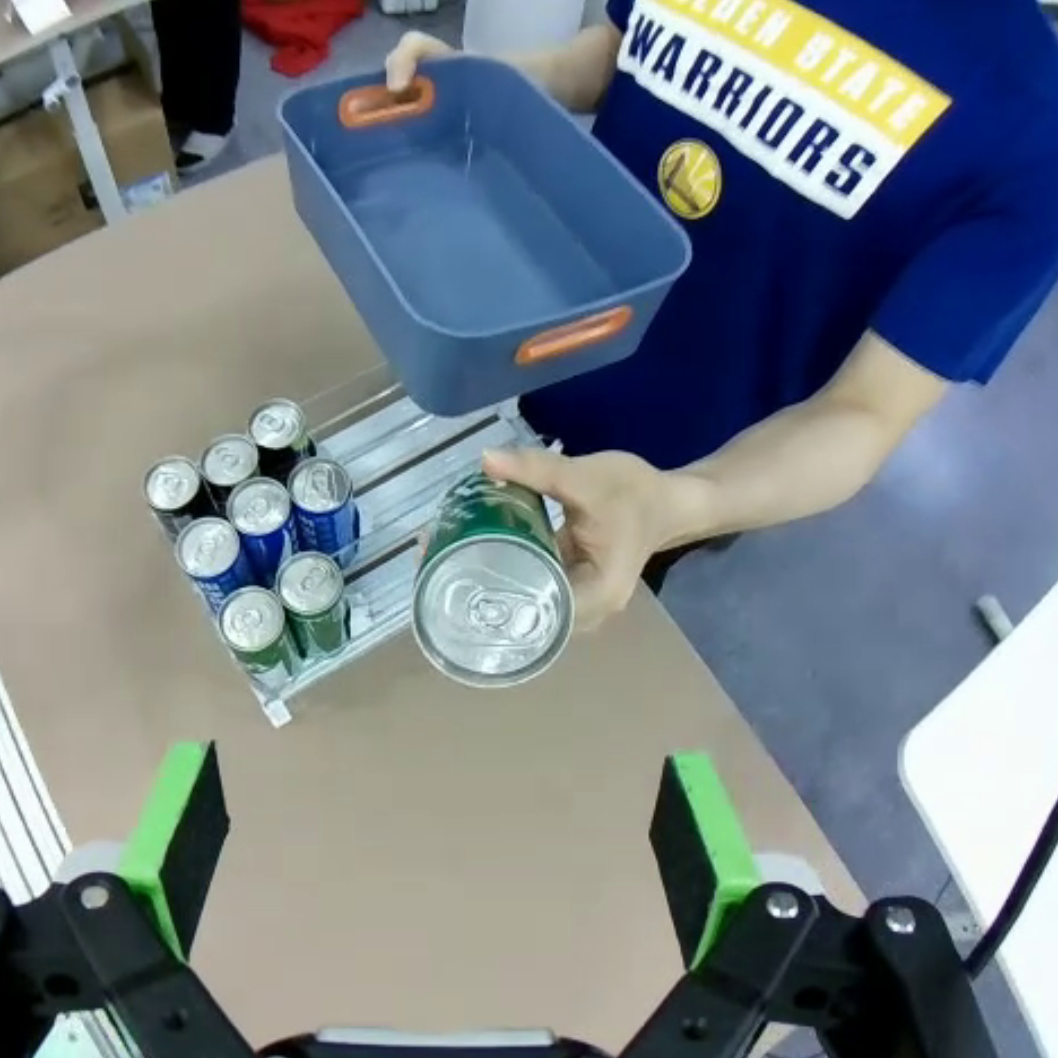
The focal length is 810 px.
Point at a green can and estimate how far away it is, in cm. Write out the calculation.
Location: (308, 586)
Opposite edges: (285, 609), (343, 600)
Size in pixels = sqrt((343 - 285)^2 + (609 - 600)^2) = 59 px
Physical size: about 4.5 cm
Depth = focal length * physical size / size in pixels = 810 * 4.5 / 59 = 61.8 cm
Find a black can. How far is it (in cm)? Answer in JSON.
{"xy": [283, 441], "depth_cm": 69.2}
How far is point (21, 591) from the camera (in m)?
0.76
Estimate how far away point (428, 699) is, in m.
0.73
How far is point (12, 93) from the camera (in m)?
1.89
